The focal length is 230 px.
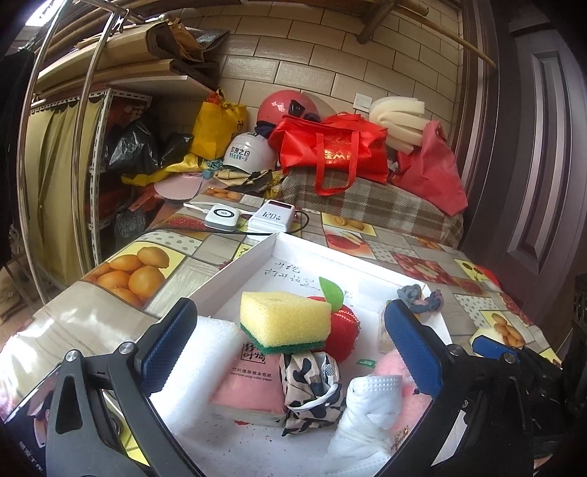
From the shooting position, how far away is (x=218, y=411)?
0.11 m

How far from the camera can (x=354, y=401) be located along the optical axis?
0.10 metres

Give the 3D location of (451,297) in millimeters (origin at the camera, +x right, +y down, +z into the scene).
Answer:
(315, 112, 352)

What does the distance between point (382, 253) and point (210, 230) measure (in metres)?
0.36

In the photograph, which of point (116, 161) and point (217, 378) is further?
point (116, 161)

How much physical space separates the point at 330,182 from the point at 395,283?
481 mm

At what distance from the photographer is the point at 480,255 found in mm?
734

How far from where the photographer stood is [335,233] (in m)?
0.52

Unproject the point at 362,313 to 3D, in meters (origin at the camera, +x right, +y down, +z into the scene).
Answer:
(0.090, 0.092, 0.262)

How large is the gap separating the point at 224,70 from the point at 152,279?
1095mm

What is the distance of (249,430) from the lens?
0.359 ft

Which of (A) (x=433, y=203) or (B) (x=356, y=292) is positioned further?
(A) (x=433, y=203)

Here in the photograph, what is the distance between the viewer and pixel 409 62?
77.9cm

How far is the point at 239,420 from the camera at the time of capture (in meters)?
0.11

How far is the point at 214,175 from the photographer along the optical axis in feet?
2.50

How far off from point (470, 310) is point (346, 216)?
51.9 centimetres

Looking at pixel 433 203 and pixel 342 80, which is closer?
pixel 433 203

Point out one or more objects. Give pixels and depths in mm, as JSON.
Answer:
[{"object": "white foam block", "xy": [209, 348], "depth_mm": 126}, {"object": "folded white face mask", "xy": [370, 411], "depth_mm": 97}, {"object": "pink tissue pack", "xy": [253, 385], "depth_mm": 121}]
